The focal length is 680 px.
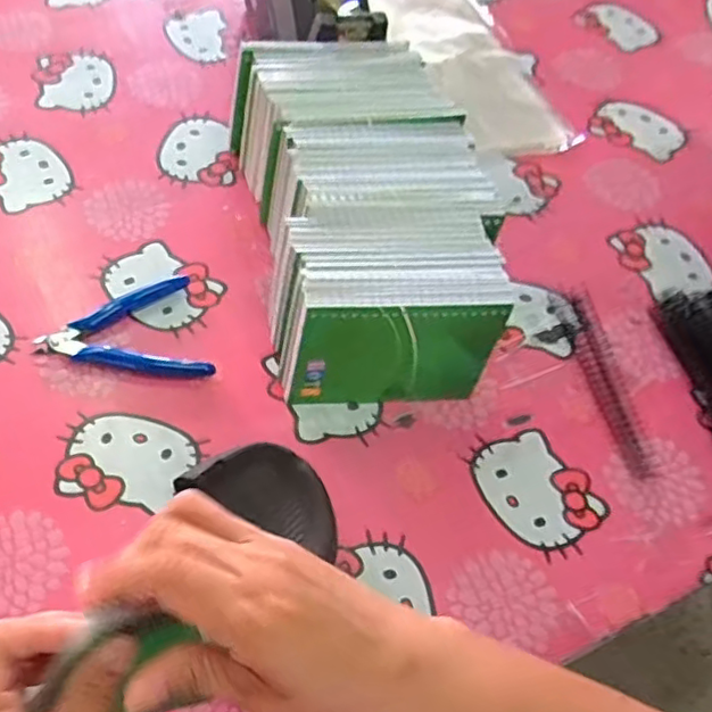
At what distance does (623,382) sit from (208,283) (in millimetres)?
305

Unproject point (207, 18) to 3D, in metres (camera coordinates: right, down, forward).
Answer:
(-0.154, -0.322, 0.692)

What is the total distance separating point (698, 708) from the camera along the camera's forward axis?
4.286 feet

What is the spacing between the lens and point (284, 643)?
21.9 cm

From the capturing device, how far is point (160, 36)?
2.178 feet

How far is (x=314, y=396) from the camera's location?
1.531 feet

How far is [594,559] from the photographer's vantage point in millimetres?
467

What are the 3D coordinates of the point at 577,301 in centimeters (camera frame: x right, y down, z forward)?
(15.5, -3.4, 58.8)

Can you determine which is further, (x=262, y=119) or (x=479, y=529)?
(x=262, y=119)

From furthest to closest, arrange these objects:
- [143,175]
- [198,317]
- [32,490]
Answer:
[143,175], [198,317], [32,490]

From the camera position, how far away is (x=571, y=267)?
0.610m

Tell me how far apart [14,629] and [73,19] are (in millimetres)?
618

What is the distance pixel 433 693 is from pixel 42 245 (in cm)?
41.1

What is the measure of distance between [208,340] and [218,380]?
34 millimetres

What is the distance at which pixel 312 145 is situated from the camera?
1.646 feet

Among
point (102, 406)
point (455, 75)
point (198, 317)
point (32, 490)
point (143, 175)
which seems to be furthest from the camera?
point (455, 75)

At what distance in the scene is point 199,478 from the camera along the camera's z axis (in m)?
0.387

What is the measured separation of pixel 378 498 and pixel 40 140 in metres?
0.401

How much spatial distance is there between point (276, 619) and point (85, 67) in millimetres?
570

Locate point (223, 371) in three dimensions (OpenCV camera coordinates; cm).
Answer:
(-9.5, 1.2, 46.5)

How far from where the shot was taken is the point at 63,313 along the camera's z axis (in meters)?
0.456

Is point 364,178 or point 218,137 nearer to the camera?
point 364,178
